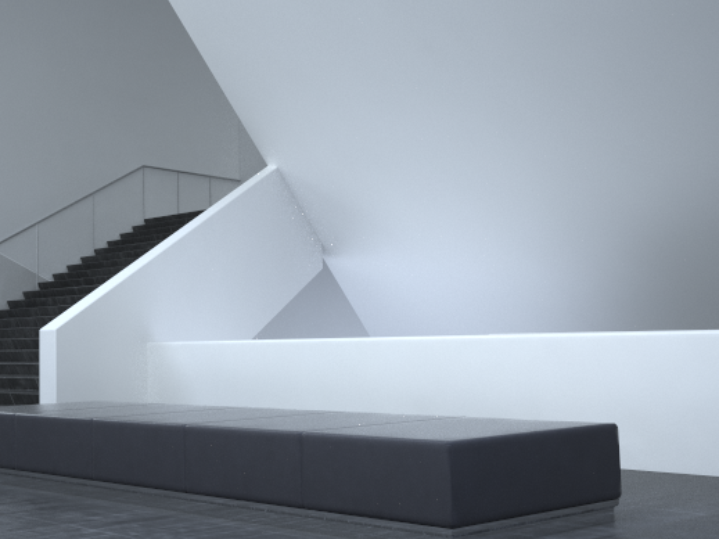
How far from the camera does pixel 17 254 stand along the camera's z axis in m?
21.8

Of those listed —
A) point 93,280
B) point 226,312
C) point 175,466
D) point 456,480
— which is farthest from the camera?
point 93,280

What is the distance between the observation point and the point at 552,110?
512 inches

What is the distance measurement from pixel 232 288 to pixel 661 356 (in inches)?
333

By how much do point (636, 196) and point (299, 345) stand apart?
397 cm

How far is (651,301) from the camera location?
15.1 metres

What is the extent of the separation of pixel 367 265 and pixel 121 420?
1137 cm

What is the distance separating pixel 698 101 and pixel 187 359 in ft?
21.3

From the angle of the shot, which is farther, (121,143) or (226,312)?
(121,143)

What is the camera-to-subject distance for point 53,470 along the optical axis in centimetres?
922

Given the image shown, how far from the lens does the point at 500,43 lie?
41.2ft

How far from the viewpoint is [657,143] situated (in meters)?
12.4

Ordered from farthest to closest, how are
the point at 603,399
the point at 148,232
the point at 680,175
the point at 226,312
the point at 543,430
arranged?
the point at 148,232, the point at 226,312, the point at 680,175, the point at 603,399, the point at 543,430

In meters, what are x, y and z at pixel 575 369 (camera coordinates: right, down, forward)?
(1.79, 0.82, 10.42)

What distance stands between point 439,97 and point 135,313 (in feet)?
14.7

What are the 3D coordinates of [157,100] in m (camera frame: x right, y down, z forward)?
(-4.24, -3.54, 25.42)

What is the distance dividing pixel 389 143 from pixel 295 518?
9150 mm

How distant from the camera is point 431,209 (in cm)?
1670

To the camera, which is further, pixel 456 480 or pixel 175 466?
pixel 175 466

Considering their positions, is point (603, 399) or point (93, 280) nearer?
point (603, 399)

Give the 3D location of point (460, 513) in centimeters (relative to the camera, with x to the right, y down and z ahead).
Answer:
(51, 124, 640)

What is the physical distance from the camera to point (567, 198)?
14.3m

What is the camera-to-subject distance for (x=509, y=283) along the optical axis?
17126 mm
